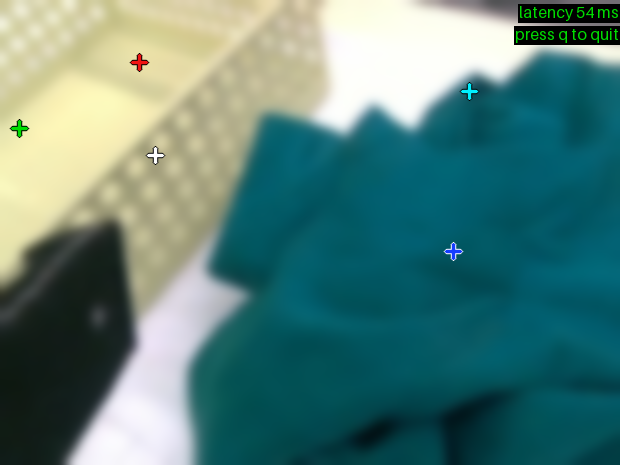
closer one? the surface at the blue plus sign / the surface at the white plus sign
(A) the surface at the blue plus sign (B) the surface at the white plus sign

A

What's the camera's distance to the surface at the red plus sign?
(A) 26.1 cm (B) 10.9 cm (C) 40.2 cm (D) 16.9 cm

C

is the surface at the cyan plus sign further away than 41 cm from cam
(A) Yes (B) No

B

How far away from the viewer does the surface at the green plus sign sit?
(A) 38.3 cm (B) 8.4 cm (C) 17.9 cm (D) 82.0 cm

A

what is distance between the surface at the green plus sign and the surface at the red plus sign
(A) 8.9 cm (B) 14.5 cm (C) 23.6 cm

A

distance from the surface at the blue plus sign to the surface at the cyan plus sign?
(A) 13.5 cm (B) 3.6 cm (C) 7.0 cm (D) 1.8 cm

C

